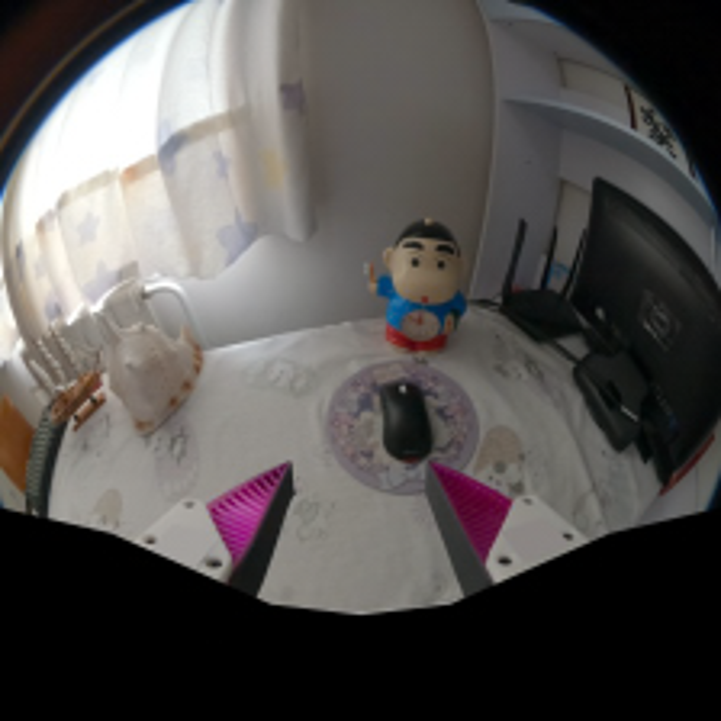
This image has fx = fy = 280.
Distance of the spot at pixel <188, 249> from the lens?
About 468 mm from the camera.

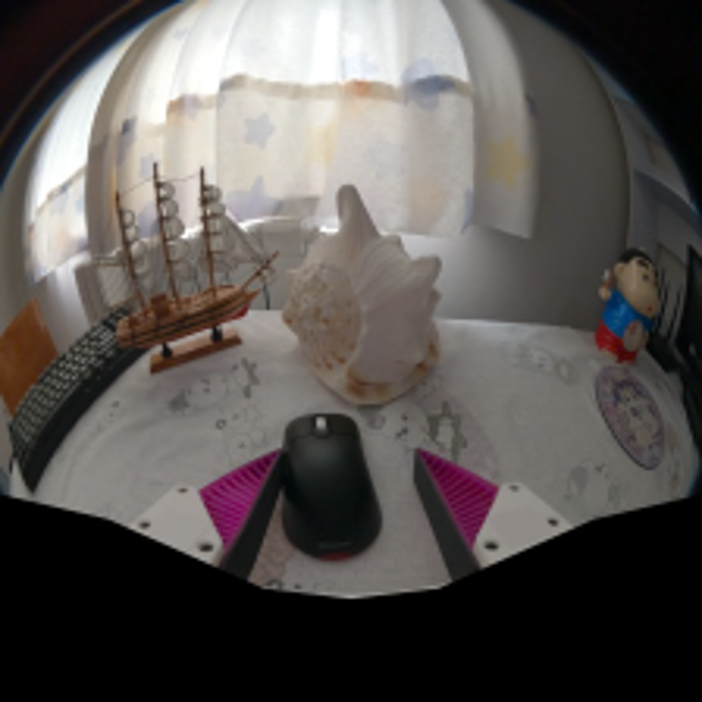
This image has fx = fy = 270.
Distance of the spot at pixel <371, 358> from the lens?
About 252 mm from the camera.

